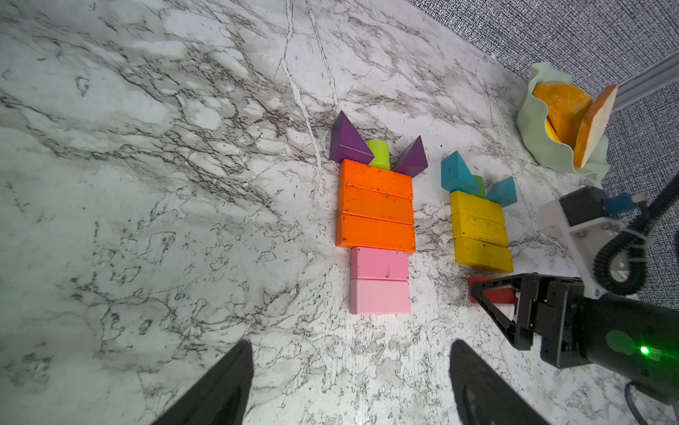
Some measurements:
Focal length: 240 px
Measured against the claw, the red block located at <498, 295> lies right.
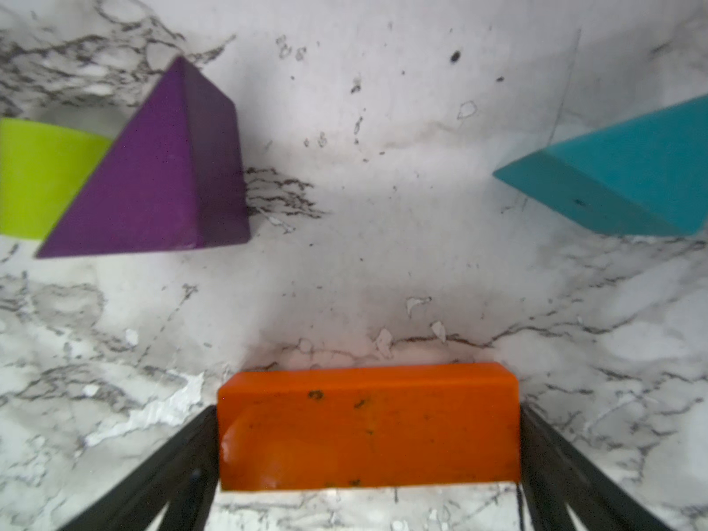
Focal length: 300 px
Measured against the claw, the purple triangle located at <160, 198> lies left.
